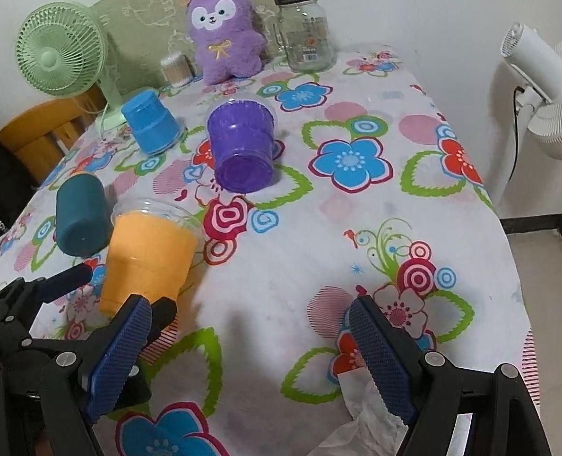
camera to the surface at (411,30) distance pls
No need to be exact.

about 47 centimetres

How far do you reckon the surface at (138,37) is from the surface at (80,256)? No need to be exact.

about 56 centimetres

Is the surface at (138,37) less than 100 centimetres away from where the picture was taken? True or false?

true

